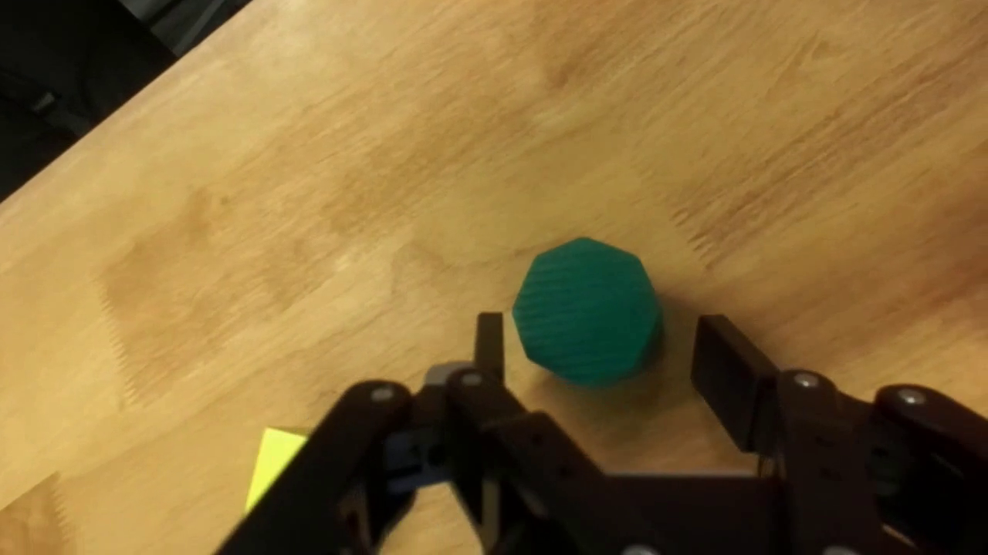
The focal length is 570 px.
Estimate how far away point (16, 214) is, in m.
0.28
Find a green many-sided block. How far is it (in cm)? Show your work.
Pixel: (588, 311)
Opposite edges: (562, 378), (618, 248)
Apparent size = sqrt((618 - 562)^2 + (378 - 248)^2) = 142 px
True size ≈ 3.7 cm
Distance from the camera = focal length * true size / apparent size = 570 * 3.7 / 142 = 14.9 cm
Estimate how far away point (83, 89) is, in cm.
63.4
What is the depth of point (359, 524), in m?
0.09
